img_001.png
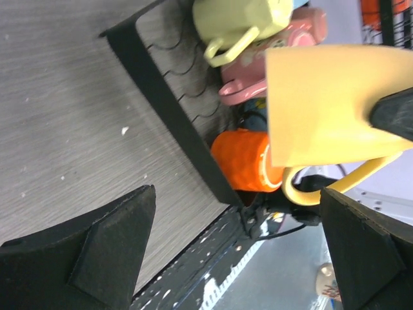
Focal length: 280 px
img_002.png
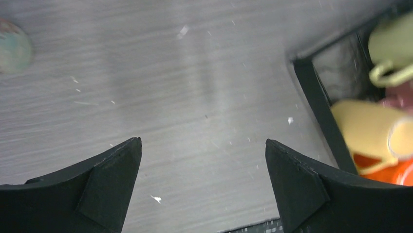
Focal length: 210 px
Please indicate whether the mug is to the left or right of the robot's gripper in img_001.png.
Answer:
right
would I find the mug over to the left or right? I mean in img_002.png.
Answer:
right
